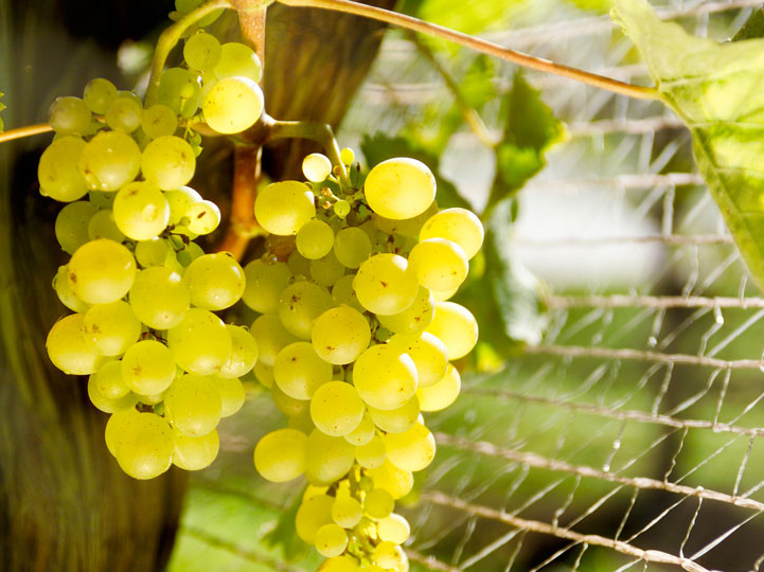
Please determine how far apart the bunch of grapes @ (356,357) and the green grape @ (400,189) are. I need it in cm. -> 3.9 cm
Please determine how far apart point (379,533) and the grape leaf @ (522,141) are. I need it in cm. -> 16.2 cm
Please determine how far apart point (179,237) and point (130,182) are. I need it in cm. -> 1.8 cm
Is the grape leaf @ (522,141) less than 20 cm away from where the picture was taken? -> no
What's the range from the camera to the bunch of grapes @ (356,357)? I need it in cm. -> 22.1 cm
